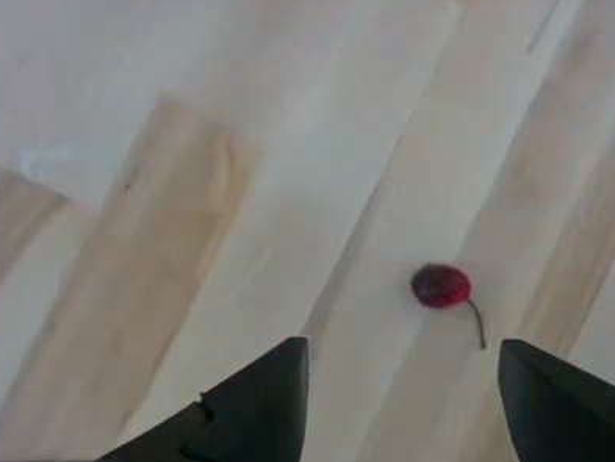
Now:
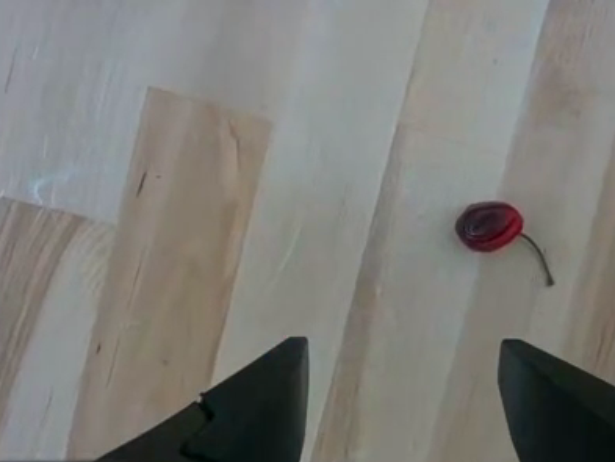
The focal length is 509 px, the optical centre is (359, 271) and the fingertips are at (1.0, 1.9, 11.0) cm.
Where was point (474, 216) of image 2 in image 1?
[429, 276]
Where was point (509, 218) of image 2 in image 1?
[459, 283]
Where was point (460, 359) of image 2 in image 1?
[390, 401]
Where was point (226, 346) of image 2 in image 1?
[177, 346]
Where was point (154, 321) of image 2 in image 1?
[113, 310]
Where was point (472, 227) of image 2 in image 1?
[425, 284]
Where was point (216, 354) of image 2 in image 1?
[166, 352]
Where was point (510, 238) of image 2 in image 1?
[457, 301]
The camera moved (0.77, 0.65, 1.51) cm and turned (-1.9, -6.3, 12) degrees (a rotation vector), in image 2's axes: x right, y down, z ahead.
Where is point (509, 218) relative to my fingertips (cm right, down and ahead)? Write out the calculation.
In image 1: (459, 283)
Lens distortion: small
With the camera's turn undone = (459, 283) rotated by (1.9, 6.3, -12) degrees = (517, 239)
Disparity in y = 239 - 218 = 21 px
Pixels from centre = 239 - 271 = -32 px
Depth = (focal length * move down - pixels from centre * move ahead) / disparity = (509 * 0.65 - (-32) * 1.51) / 21 = (330.85 - (-48.32)) / 21 = 379.17 / 21 = 18.1 cm
Right of the camera = (x - centre x) * depth / focal length = (509 - 359) * 18.1 / 509 = 5.3 cm
Down from the camera = (y - centre y) * depth / focal length = (218 - 271) * 18.1 / 509 = -1.9 cm
Offset = (right, down, depth) - fingertips = (5.3, -1.9, 18.1) - (1.0, 1.9, 11.0) = (4.3, -3.8, 7.1) cm
Is that point where the fingertips would close? no
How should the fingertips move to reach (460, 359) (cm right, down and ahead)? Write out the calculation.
In image 1: (390, 401)
Lens distortion: small, but the shift is too small to rely on once the turn is undone
Estimated depth ≈ 20.3 cm
Right of the camera = (x - centre x) * depth / focal length = (460 - 359) * 20.3 / 509 = 4.0 cm
Down from the camera = (y - centre y) * depth / focal length = (359 - 271) * 20.3 / 509 = 3.5 cm
Offset = (right, down, depth) - fingertips = (4.0, 3.5, 20.3) - (1.0, 1.9, 11.0) = (3.0, 1.6, 9.3) cm
Is that point where the fingertips would close? no
